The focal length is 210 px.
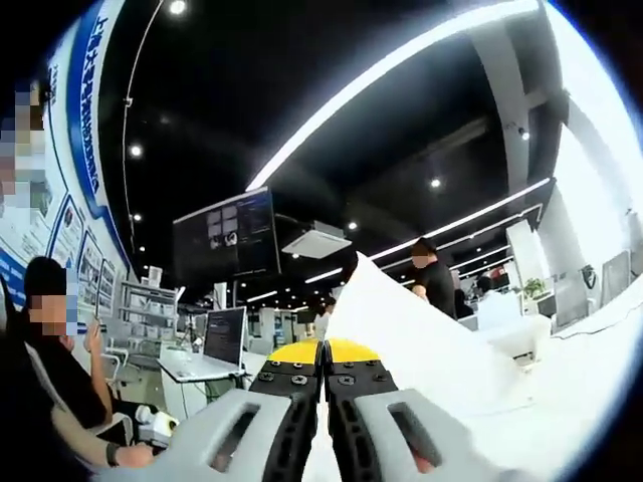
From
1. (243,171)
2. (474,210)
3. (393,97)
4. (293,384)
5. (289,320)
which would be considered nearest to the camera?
(293,384)

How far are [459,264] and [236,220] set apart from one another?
242.66 inches

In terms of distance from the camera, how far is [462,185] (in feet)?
9.303

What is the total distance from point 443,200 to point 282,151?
285.1cm

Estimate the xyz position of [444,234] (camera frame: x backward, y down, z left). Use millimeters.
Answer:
(-4369, -231, -2860)

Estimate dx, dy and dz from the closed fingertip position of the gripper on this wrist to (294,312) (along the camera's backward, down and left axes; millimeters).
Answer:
(-4741, 1587, 666)

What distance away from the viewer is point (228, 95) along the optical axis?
1528 millimetres

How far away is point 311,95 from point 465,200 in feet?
10.441

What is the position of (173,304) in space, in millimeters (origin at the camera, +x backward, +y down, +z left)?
(-3669, 1326, 3261)

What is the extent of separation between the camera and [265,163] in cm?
193.4

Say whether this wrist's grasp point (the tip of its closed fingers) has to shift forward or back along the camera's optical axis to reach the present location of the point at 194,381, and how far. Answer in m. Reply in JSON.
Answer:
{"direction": "forward", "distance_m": 0.328}

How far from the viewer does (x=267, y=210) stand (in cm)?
79.2

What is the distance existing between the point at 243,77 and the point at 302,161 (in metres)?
1.262

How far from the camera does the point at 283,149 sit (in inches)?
69.01

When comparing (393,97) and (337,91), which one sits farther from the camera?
(393,97)

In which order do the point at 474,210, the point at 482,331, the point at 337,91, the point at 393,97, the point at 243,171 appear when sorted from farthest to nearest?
the point at 474,210, the point at 243,171, the point at 393,97, the point at 337,91, the point at 482,331

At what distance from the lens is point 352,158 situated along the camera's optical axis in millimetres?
2442

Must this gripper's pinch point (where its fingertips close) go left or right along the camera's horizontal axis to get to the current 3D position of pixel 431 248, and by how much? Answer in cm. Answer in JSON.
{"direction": "right", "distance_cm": 95.0}

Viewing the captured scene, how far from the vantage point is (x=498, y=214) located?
3.623m

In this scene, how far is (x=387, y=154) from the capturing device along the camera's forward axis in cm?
239.1

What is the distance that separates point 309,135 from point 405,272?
5.034 m

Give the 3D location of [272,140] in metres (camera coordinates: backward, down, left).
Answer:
(-2.110, -1.161, 0.550)

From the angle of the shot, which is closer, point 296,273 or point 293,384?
point 293,384

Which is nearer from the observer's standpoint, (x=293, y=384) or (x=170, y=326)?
(x=293, y=384)

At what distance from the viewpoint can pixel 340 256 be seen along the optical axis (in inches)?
192.36

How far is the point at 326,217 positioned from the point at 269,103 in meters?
2.113

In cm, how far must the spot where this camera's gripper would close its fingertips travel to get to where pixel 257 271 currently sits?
69.2
